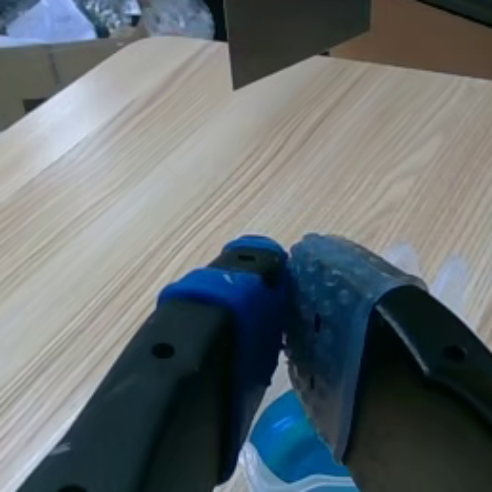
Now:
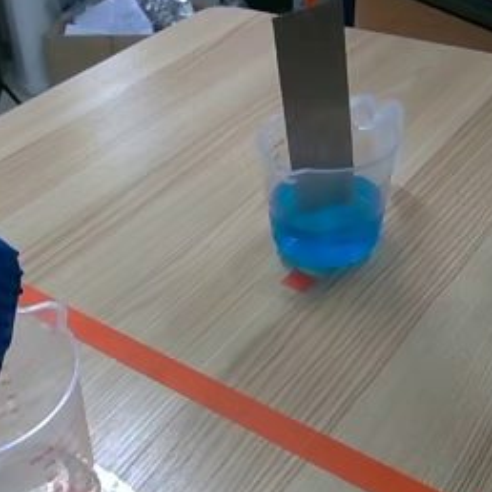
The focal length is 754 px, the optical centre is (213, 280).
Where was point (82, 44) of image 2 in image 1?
[18, 57]
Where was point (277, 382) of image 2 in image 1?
out of view
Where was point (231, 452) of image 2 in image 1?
out of view
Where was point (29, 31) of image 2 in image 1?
out of view
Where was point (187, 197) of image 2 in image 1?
hidden
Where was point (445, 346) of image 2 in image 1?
out of view
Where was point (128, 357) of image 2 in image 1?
out of view
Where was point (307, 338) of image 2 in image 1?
out of view
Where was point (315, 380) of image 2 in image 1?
out of view
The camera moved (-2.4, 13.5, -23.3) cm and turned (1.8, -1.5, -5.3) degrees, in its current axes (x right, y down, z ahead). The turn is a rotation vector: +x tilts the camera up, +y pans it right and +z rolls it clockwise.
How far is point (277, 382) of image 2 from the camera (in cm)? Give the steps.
Match in image 1: out of view, so can't triangulate
Depth by eye ≈ 43.8 cm
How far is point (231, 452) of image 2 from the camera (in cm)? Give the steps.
Match in image 1: out of view, so can't triangulate
Depth by eye ≈ 40.1 cm
